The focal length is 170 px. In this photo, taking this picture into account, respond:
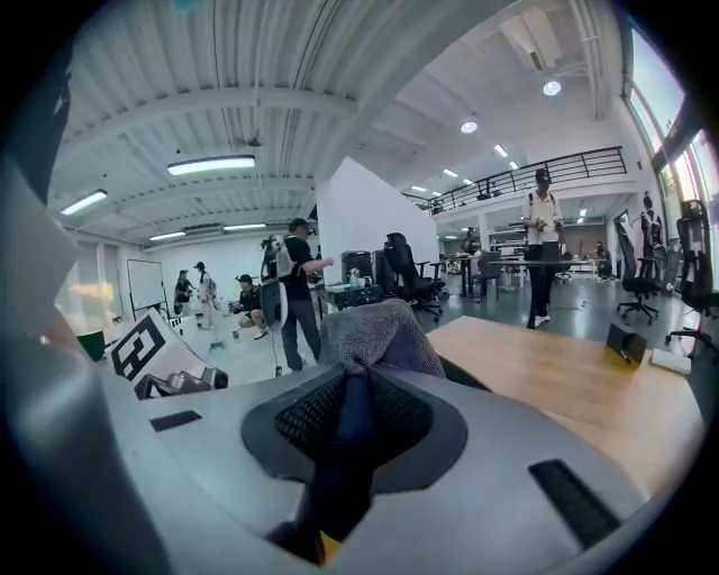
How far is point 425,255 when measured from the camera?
4642 mm

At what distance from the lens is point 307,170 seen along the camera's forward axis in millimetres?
2745

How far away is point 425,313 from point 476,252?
1.59m

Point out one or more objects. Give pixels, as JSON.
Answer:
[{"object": "blue-grey fabric cloth", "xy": [376, 335]}]

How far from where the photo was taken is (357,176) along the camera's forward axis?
11.533ft

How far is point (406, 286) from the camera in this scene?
205.5 cm

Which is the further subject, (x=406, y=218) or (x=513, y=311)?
(x=406, y=218)

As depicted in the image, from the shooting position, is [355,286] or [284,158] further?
[284,158]

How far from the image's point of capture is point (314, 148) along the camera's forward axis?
2.17m

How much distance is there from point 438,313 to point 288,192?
3967mm

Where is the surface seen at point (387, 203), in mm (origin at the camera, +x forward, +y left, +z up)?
(3965, -691, 1990)

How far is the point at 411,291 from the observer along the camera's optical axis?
202.2cm

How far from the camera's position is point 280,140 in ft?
6.01

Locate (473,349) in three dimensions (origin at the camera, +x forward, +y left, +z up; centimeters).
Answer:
(53.0, -41.8, -24.2)

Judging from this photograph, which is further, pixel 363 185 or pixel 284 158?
pixel 363 185

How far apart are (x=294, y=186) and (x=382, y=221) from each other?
206.0 centimetres

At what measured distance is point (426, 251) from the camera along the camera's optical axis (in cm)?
470.1

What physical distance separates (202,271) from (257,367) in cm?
329.6
